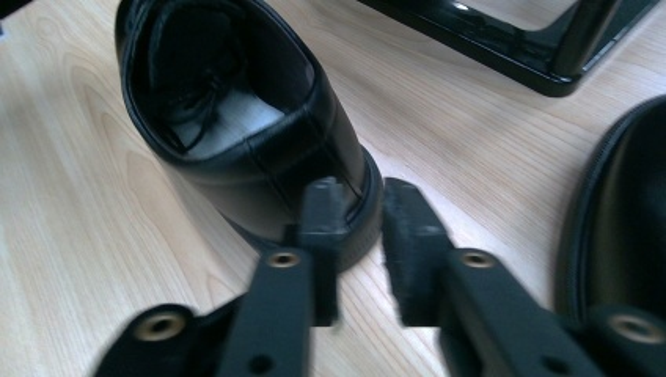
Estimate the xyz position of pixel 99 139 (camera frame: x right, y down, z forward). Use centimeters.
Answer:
(-18.5, -4.0, 27.1)

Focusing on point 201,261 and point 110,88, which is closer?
point 201,261

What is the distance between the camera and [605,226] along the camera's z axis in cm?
13.9

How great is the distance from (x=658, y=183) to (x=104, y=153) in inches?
12.99

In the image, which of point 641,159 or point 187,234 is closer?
point 641,159

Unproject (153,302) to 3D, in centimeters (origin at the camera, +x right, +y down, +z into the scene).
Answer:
(-10.4, 6.6, 19.7)

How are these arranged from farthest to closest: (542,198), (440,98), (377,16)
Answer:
1. (377,16)
2. (440,98)
3. (542,198)

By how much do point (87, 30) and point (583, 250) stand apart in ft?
1.501

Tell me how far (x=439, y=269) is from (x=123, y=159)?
0.845ft

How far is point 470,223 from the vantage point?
0.182 metres

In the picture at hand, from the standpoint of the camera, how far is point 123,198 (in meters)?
0.238

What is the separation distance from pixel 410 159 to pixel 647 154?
0.349 feet

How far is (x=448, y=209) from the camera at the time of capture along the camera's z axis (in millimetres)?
188

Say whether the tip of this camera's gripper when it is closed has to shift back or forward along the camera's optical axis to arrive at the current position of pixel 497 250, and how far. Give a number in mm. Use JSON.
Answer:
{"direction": "forward", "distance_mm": 61}

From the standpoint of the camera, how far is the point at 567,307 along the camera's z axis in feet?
0.474

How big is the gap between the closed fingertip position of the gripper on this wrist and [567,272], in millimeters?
105

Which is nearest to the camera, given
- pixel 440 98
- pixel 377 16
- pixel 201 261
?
pixel 201 261

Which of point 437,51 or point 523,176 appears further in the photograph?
point 437,51

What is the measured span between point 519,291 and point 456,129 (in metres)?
0.164

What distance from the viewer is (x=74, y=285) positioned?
0.701 ft

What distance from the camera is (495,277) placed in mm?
66

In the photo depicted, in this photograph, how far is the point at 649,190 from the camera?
0.426 ft

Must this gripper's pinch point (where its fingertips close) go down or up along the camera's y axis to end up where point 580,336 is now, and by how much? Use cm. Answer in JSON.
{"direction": "down", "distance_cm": 1.6}

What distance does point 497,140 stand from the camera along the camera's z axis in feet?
0.662

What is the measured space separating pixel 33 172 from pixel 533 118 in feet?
1.197

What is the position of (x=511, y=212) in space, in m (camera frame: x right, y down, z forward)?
(0.096, 0.013, 0.181)

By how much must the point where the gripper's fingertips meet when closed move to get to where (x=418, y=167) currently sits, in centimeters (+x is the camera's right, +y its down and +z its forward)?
(4.3, -2.1, 9.2)
